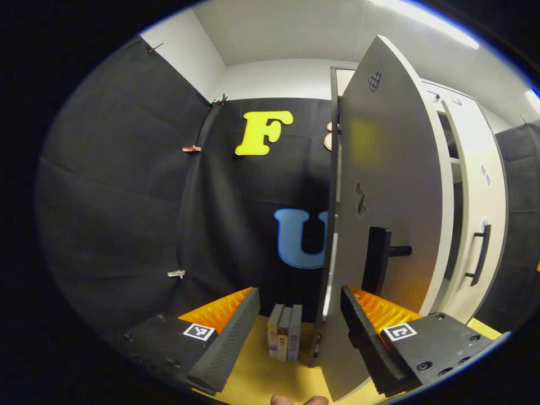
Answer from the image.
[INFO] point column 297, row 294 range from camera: 777 mm
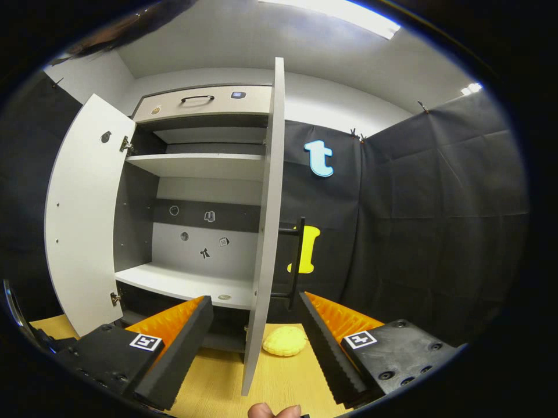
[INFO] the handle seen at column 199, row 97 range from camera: 467 mm
